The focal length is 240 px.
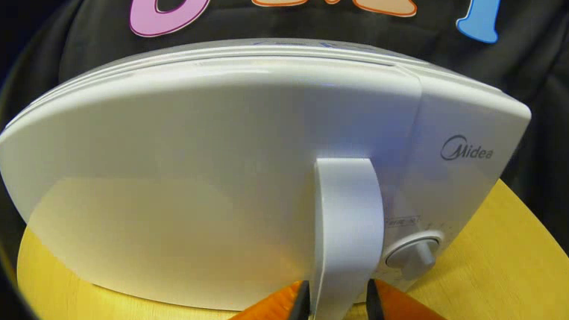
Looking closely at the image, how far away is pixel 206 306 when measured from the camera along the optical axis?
7.16 inches

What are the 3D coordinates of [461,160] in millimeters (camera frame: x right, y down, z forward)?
(75, -2, 82)

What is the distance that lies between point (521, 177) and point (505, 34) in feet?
2.08

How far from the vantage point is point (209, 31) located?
44.2 cm

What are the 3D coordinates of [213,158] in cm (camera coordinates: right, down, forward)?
(-2.7, -0.1, 8.7)

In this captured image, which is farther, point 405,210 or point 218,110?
point 405,210

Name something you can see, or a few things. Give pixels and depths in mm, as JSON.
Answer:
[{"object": "microwave", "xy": [213, 171], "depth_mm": 91}]

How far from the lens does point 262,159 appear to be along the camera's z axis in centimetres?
8.7

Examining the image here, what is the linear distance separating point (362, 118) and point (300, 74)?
0.085 ft

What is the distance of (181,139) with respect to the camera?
0.08m

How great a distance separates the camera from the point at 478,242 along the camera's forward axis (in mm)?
240

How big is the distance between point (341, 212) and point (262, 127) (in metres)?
0.04

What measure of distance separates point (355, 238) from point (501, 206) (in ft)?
1.43

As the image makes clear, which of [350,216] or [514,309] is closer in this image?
[350,216]

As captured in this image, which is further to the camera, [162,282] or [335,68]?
[162,282]

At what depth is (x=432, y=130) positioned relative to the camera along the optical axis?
0.07 meters

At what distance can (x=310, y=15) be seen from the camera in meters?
0.40

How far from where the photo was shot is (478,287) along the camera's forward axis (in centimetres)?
17.7
